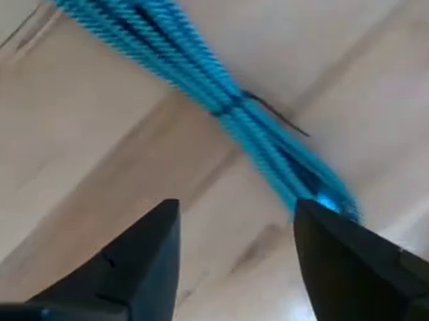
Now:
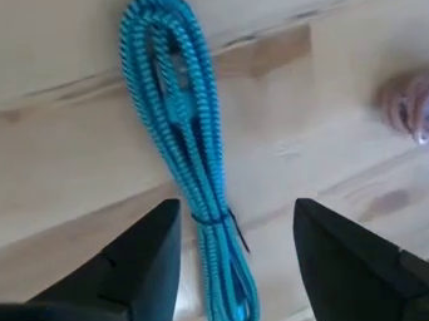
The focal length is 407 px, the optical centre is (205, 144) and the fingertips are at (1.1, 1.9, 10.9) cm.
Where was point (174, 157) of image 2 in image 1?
[141, 53]
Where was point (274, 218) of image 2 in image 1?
[326, 87]
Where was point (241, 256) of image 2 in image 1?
[293, 139]
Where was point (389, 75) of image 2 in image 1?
out of view
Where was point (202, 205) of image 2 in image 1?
[204, 95]
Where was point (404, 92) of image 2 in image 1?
out of view
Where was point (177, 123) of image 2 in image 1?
[123, 17]
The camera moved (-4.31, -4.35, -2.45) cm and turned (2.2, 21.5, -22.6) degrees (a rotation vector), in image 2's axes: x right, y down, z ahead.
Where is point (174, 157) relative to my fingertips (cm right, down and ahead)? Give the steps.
In image 1: (141, 53)
Lens distortion: small
Corrected for the turn = (141, 53) rotated by (-2.2, -21.5, 22.6) degrees = (17, 7)
Shift in x = 17 - 174 = -157 px
Pixels from centre = 17 - 205 = -188 px
Depth = (focal length × move right - pixels from centre × move ahead) / shift = (407 × (-4.31) - (-188) × (-2.45)) / (-157) = (-1754.17 - 460.6) / (-157) = -2214.77 / (-157) = 14.1 cm
Right of the camera = (x - centre x) × depth / focal length = (174 - 205) × 14.1 / 407 = -1.1 cm
Down from the camera = (y - centre y) × depth / focal length = (157 - 144) × 14.1 / 407 = 0.5 cm
From the fingertips = (right, down, depth) - fingertips = (-1.1, 0.5, 14.1) - (1.1, 1.9, 10.9) = (-2.2, -1.4, 3.2) cm
Between the fingers? no
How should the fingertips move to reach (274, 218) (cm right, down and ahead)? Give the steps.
In image 1: (326, 87)
Lens distortion: small
Corrected for the turn = (326, 87) rotated by (-2.2, -21.5, 22.6) degrees = (182, 124)
Shift in y = 124 - 218 = -94 px
Pixels from centre = 124 - 144 = -20 px
Depth = (focal length × move down - pixels from centre × move ahead) / shift = (407 × (-4.35) - (-20) × (-2.45)) / (-94) = (-1770.45 - 49) / (-94) = -1819.45 / (-94) = 19.4 cm
Right of the camera = (x - centre x) × depth / focal length = (274 - 205) × 19.4 / 407 = 3.3 cm
Down from the camera = (y - centre y) × depth / focal length = (218 - 144) × 19.4 / 407 = 3.5 cm
From the fingertips = (right, down, depth) - fingertips = (3.3, 3.5, 19.4) - (1.1, 1.9, 10.9) = (2.2, 1.6, 8.5) cm
Between the fingers? no
